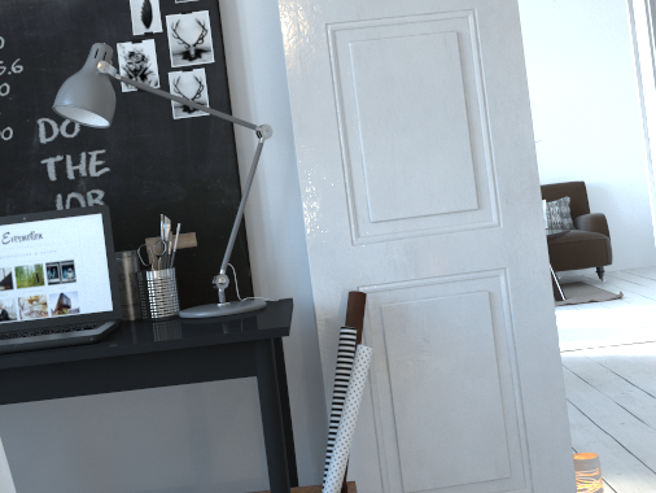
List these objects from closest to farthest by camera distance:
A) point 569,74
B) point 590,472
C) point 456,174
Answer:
point 456,174 → point 590,472 → point 569,74

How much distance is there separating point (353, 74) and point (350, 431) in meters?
0.95

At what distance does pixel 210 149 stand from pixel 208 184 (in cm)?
10

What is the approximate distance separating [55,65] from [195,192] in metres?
0.54

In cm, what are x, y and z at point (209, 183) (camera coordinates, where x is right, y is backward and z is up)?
(-33, -321, 18)

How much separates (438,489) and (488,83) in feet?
3.67

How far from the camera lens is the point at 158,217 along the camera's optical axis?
322cm

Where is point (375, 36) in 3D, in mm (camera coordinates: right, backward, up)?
(129, -3129, 573)

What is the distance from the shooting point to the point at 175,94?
3199mm

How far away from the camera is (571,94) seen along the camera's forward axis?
10269mm

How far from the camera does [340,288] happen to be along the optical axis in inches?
123

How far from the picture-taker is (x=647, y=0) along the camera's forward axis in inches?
247

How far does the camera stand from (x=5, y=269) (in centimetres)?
289

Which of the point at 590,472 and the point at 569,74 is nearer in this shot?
the point at 590,472

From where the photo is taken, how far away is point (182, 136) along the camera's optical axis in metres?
3.21

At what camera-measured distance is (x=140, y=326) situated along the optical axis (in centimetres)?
287

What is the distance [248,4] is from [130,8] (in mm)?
336

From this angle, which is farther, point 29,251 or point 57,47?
point 57,47

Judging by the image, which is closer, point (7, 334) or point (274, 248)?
point (7, 334)

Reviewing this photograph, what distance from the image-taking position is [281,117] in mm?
3266

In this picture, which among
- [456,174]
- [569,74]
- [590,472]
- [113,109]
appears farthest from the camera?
[569,74]

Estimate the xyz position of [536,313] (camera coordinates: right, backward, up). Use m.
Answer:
(0.57, -3.22, -0.18)

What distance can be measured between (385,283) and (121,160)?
0.82 m
